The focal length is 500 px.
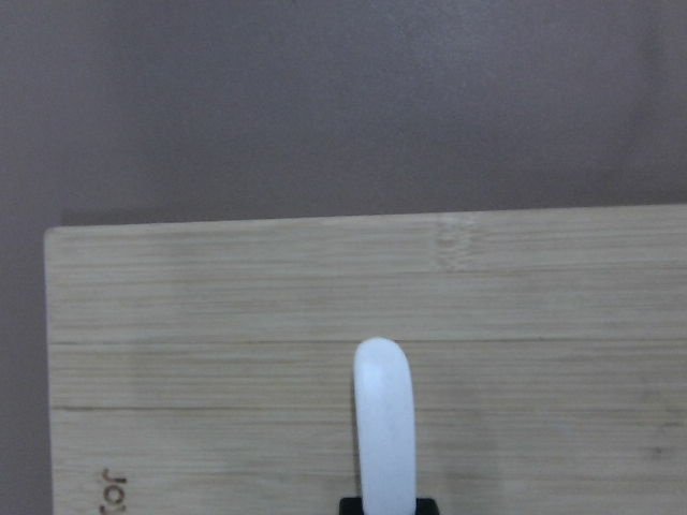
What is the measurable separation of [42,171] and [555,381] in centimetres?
20.0

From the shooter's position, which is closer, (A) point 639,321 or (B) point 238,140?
(A) point 639,321

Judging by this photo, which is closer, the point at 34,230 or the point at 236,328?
the point at 236,328

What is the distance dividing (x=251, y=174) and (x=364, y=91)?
0.051 meters

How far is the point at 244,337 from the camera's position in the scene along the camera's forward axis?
0.169m

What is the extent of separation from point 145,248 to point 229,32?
85 mm

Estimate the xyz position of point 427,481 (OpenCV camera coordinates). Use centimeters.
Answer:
(2.7, 7.4, 16.4)

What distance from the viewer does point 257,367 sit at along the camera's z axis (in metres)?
0.168

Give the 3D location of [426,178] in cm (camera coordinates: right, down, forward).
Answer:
(2.9, -2.8, 17.8)

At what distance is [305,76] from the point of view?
0.595 feet

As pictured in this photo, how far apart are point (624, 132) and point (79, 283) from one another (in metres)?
0.197

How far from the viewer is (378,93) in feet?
0.587

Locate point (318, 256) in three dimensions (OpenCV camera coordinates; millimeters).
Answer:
(-9, 0, 167)

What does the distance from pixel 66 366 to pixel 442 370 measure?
0.131 metres

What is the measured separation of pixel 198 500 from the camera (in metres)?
0.170

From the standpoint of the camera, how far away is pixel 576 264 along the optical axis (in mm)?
159

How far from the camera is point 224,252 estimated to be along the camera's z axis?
0.170 meters

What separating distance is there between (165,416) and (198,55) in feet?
0.431

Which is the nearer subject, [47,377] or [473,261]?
[473,261]

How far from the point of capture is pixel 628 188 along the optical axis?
0.171m

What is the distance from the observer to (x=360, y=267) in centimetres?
16.5
